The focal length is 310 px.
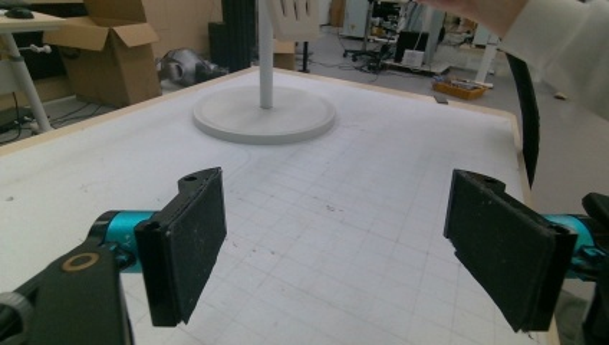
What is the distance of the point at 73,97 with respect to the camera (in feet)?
7.079

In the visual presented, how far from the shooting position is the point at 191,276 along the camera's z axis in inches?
2.89

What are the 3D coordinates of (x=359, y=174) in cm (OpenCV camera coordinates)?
(6.0, 0.4, 33.3)

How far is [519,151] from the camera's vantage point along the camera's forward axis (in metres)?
0.408

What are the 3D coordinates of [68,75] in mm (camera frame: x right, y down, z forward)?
(-1594, -649, 2089)

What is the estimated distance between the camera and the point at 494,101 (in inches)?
108.42

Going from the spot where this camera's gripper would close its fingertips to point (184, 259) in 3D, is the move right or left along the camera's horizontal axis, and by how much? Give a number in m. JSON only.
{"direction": "left", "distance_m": 0.038}

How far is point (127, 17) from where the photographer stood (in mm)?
1988

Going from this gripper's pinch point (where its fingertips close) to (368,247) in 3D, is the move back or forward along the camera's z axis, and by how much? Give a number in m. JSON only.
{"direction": "forward", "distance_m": 0.129}

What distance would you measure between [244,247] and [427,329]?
0.133m

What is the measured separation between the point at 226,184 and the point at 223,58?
2.838 m

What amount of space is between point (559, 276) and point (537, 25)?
1.297ft

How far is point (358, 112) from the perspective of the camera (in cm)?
50.0

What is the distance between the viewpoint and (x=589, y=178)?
1.734m

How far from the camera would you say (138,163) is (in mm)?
331

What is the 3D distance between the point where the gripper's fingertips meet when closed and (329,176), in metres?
0.216

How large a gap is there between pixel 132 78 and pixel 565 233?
7.532ft

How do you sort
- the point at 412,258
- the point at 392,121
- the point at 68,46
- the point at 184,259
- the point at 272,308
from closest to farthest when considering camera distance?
the point at 184,259
the point at 272,308
the point at 412,258
the point at 392,121
the point at 68,46

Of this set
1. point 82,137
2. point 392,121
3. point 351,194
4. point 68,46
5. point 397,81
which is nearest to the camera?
point 351,194

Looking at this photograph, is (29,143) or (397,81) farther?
(397,81)

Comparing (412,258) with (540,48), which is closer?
(412,258)

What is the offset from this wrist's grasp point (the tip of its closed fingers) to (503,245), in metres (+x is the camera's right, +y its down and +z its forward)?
(0.038, 0.011, -0.038)

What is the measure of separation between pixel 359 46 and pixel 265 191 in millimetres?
4096

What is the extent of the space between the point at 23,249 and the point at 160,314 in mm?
232

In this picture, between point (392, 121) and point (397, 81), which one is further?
point (397, 81)

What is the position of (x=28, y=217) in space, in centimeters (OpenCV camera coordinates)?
(-22.4, 3.8, 25.0)

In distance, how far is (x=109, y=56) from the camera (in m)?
1.851
